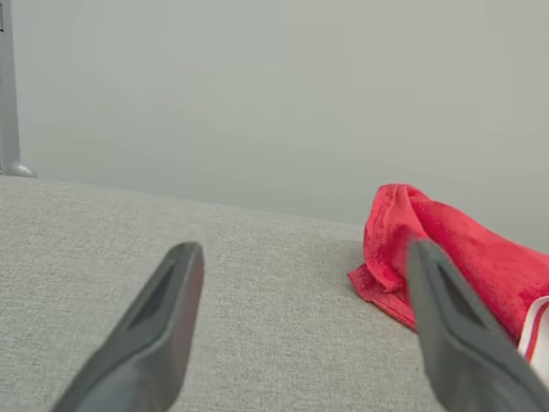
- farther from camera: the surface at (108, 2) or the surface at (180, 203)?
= surface at (108, 2)
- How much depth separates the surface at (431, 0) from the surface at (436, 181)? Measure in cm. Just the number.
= 10.6
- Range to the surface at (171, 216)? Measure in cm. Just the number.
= 43.3
